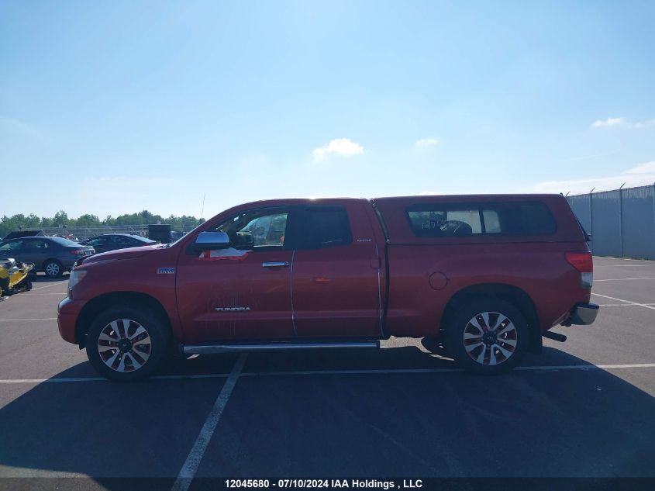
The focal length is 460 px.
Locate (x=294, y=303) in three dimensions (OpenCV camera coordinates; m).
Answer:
(-0.38, 0.66, 5.27)

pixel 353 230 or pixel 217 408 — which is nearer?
pixel 217 408

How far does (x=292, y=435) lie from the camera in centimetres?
395

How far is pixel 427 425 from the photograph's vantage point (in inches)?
161

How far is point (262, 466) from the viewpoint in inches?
136

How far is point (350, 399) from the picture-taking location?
4.70 metres

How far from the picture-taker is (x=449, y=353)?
17.9 ft

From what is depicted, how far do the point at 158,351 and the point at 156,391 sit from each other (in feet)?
1.44

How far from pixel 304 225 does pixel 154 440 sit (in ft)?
9.02

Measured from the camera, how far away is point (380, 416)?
429 cm

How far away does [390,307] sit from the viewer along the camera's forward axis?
17.5ft

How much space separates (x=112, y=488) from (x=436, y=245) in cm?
391

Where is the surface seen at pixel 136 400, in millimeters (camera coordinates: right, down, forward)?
(-1992, 1620, 4852)

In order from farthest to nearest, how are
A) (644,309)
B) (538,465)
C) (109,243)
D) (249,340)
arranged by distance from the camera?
(109,243)
(644,309)
(249,340)
(538,465)

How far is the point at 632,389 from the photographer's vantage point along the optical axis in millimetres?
4809

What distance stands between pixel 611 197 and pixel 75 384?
2363cm

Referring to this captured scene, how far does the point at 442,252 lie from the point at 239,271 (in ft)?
7.67

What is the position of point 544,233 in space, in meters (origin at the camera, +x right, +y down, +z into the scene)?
(2.58, -0.15, 5.52)

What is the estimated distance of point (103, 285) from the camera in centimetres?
531

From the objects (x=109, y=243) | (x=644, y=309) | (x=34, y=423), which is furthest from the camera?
(x=109, y=243)

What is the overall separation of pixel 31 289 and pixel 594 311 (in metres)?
15.7

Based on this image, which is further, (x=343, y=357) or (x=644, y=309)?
(x=644, y=309)

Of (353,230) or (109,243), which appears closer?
(353,230)
